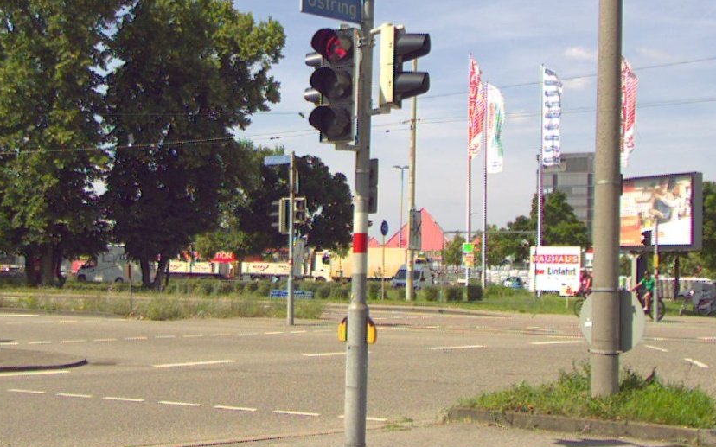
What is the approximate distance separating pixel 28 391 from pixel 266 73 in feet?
148

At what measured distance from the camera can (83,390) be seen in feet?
30.0

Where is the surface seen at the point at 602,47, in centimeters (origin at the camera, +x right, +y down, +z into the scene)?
(216, -154, 842)

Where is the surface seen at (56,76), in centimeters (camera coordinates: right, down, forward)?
(-1544, -735, 4203)

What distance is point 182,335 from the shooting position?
16.7 metres

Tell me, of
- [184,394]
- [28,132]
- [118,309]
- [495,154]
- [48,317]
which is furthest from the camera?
[495,154]

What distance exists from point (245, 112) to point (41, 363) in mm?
39015

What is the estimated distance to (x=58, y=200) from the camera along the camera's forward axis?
4504cm

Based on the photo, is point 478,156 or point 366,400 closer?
point 366,400

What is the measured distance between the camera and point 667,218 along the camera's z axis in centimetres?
3586

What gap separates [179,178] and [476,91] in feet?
58.9

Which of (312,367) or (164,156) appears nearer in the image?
(312,367)

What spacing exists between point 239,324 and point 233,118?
3256 centimetres

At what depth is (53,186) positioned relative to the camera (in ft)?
149

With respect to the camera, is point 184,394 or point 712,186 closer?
point 184,394

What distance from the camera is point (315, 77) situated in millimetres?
6430

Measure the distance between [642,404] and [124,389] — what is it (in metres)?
5.41

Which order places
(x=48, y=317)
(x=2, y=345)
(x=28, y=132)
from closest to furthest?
(x=2, y=345) → (x=48, y=317) → (x=28, y=132)

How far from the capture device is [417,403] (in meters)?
9.05

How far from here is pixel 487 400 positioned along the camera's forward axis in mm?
8252

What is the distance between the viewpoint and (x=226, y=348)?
1453 centimetres

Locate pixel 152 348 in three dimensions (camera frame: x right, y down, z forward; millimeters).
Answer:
(-3562, 2092, 14419)

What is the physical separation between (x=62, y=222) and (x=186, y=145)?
825 cm
